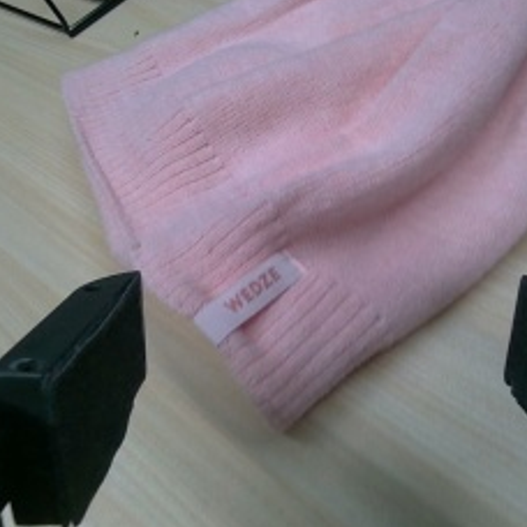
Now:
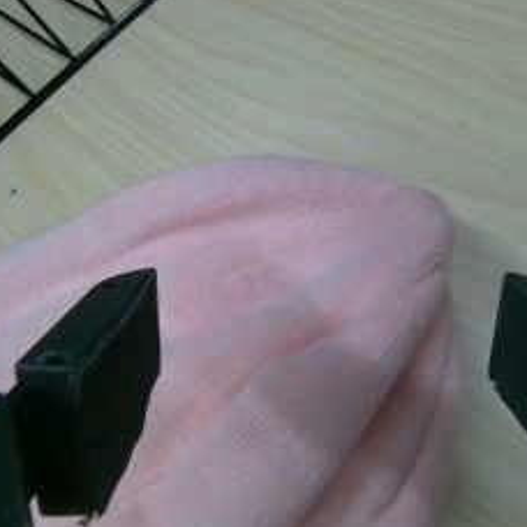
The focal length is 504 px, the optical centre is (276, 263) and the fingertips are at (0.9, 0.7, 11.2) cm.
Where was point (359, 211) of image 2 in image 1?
out of view
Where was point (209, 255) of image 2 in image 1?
[364, 0]
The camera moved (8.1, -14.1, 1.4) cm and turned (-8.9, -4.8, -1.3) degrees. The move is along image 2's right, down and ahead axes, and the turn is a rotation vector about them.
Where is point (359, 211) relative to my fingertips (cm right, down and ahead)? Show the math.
Same point in image 1: out of view, so can't triangulate
Depth by eye ≈ 16.0 cm
Right of the camera = (x - centre x) · depth / focal length = (359 - 276) · 16.0 / 504 = 2.6 cm
Down from the camera = (y - centre y) · depth / focal length = (211 - 263) · 16.0 / 504 = -1.7 cm
Offset = (right, down, depth) - fingertips = (2.6, -1.7, 16.0) - (0.9, 0.7, 11.2) = (1.7, -2.4, 4.8) cm
If I closed now, would that point be between the fingertips? no
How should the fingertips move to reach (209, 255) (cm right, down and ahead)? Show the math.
Same point in image 1: (364, 0)
Lens distortion: small
With the camera's turn undone = (364, 0) rotated by (8.9, 4.8, 1.3) degrees = (428, -113)
Shift in y = -113 - 255 = -368 px
Pixels from centre = -113 - 263 = -376 px
Depth = (focal length · move down - pixels from centre · move ahead) / shift = (504 · (-14.1) - (-376) · 1.4) / (-368) = (-7106.4 - (-526.4)) / (-368) = -6580 / (-368) = 17.9 cm
Right of the camera = (x - centre x) · depth / focal length = (209 - 276) · 17.9 / 504 = -2.4 cm
Down from the camera = (y - centre y) · depth / focal length = (255 - 263) · 17.9 / 504 = -0.3 cm
Offset = (right, down, depth) - fingertips = (-2.4, -0.3, 17.9) - (0.9, 0.7, 11.2) = (-3.3, -1.0, 6.7) cm
If I closed now, would that point be between the fingertips? no
